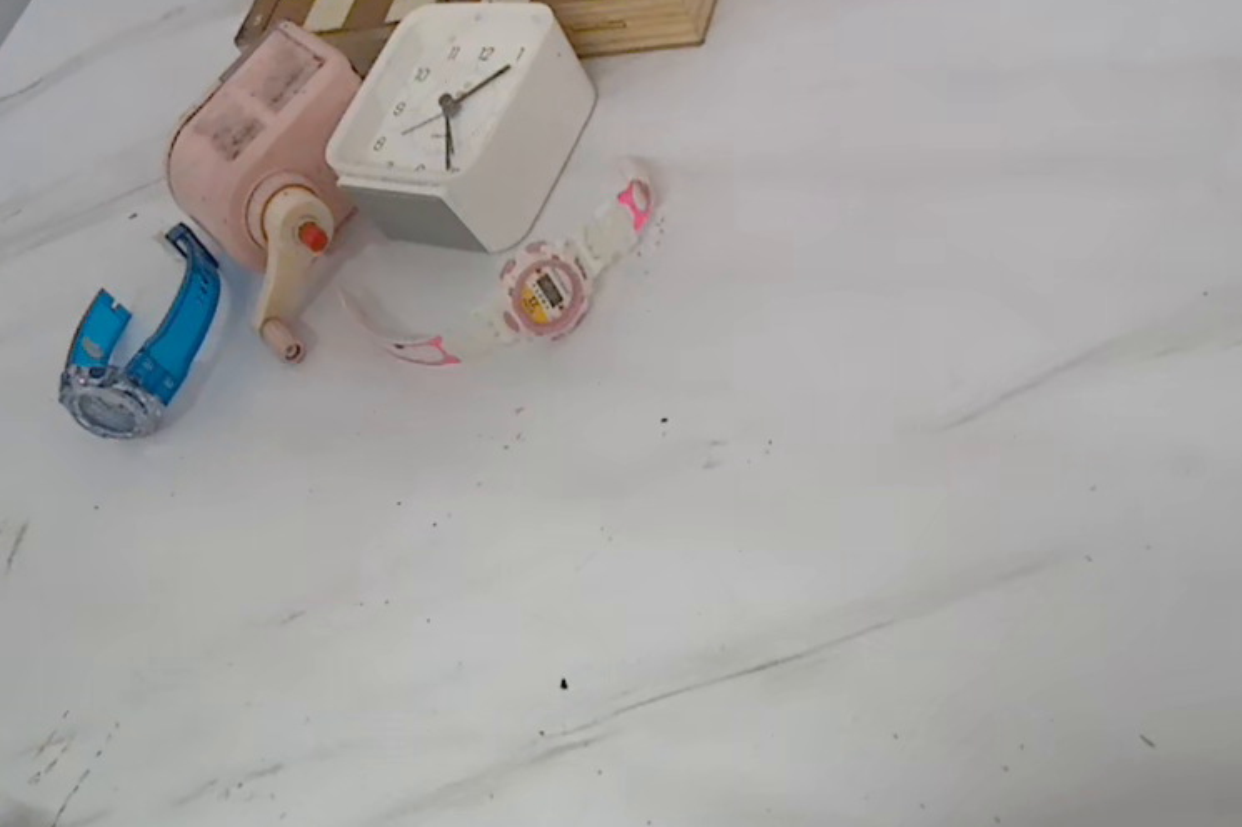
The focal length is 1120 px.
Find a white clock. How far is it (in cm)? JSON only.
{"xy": [454, 137], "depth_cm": 43.3}
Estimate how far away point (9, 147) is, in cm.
66.2
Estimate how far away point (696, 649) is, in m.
0.33
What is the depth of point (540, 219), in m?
0.45
